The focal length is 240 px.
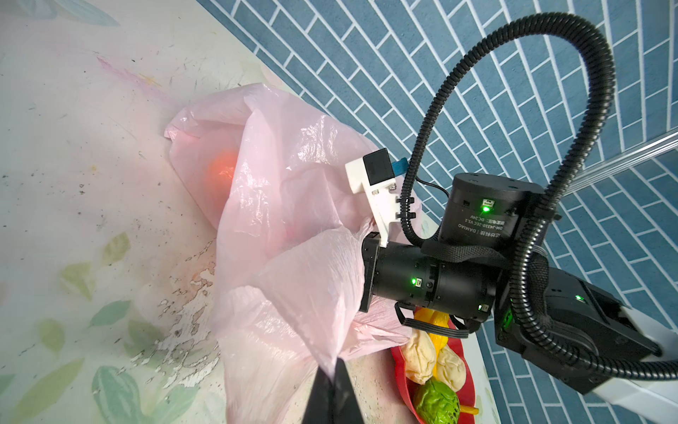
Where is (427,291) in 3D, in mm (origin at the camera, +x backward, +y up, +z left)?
(-216, -50, -88)

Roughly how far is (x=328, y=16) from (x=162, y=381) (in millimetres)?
608

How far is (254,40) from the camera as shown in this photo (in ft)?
1.674

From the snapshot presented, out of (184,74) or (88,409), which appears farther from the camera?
(184,74)

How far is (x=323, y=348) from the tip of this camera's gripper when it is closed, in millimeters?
16

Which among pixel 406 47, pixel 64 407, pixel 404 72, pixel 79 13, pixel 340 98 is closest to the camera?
pixel 64 407

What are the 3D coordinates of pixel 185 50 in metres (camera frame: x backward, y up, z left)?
(-0.370, 0.264, 0.225)

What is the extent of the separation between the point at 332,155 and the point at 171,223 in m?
0.185

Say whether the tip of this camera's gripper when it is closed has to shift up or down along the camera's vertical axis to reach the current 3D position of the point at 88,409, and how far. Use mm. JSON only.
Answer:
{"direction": "down", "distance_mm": 67}

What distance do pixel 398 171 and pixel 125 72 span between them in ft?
1.124

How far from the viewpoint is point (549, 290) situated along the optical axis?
18.5 centimetres

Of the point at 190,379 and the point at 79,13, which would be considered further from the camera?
the point at 79,13

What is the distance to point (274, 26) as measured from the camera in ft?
1.617

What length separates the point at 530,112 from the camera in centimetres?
60.9

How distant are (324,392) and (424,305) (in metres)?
0.176

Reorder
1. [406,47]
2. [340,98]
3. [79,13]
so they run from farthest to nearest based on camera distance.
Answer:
[340,98], [406,47], [79,13]

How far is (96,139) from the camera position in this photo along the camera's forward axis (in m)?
0.239

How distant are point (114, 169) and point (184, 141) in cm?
7.4

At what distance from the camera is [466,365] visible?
48.3cm

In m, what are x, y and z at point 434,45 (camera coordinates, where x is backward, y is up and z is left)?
(-0.509, 0.374, -0.224)

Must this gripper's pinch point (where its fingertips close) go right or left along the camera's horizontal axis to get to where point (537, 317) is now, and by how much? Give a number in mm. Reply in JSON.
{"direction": "right", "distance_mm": 149}

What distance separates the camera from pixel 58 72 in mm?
240

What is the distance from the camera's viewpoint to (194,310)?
0.238 metres

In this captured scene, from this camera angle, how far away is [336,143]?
261mm

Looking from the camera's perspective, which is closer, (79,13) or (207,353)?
(207,353)

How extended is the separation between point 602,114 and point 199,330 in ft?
1.072

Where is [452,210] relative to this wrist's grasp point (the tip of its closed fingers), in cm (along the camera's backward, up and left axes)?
(-10.4, 6.8, -10.3)
